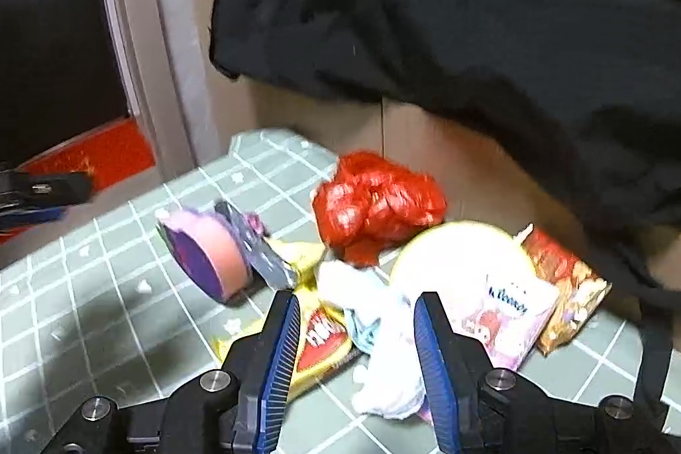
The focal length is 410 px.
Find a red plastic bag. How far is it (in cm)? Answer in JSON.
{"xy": [374, 205], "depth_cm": 31.7}
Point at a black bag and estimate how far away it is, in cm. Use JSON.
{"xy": [654, 80], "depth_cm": 16.2}
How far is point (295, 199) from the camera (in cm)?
41.8
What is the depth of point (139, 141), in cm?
166.3
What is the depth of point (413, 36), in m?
0.285
